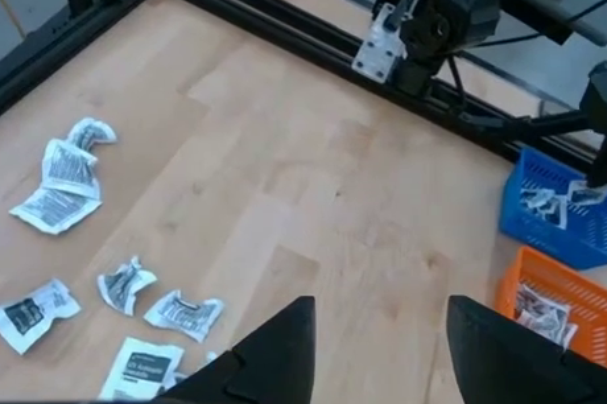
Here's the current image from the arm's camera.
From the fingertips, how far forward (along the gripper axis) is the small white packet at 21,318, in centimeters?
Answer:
approximately 19.0 cm
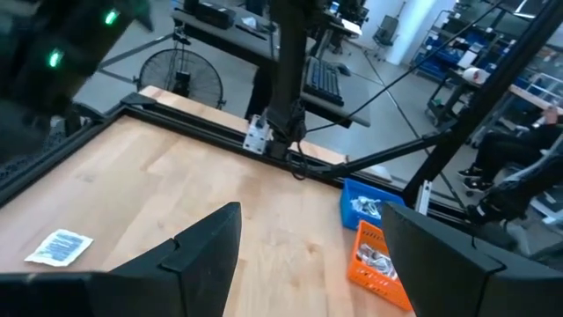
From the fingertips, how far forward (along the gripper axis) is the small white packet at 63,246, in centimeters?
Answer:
approximately 21.3 cm
